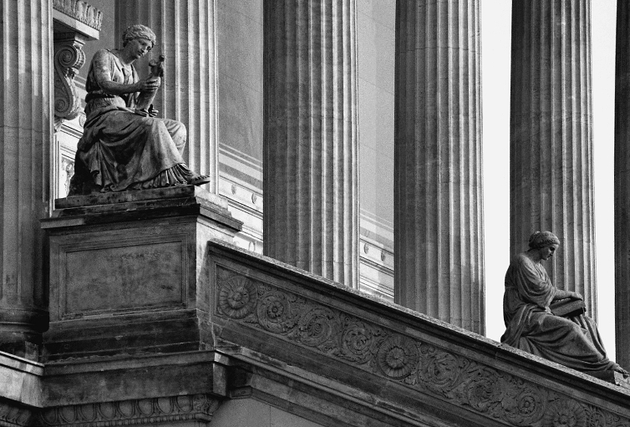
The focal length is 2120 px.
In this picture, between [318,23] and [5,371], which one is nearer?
[5,371]

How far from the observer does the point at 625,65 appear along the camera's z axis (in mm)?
60605

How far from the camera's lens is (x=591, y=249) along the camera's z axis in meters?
58.2

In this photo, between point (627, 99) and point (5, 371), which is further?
point (627, 99)

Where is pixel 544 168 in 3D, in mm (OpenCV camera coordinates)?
(6292, -1238, 58203)

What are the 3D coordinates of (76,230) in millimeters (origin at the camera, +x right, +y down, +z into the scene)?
(-4287, 300, 38122)

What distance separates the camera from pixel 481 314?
55325 millimetres

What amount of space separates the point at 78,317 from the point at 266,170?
57.5 ft

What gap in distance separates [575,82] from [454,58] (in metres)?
4.12

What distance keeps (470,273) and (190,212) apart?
1938 cm

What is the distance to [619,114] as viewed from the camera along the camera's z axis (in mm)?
60468

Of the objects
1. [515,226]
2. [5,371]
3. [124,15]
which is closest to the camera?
[5,371]

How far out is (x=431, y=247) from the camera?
182 feet

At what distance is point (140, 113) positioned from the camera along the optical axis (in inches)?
1551

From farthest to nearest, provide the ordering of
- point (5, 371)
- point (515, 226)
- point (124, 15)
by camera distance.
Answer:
point (515, 226), point (124, 15), point (5, 371)

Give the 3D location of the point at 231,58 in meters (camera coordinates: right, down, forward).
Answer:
(-3.05, -5.70, 77.80)

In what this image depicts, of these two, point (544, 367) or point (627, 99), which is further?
point (627, 99)

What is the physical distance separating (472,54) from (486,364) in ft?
70.1

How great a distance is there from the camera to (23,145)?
39.4m

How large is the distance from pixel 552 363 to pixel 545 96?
72.8ft

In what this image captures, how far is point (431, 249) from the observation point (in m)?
55.4

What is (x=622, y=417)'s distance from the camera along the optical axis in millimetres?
36692

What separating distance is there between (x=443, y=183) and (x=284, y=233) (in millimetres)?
4906
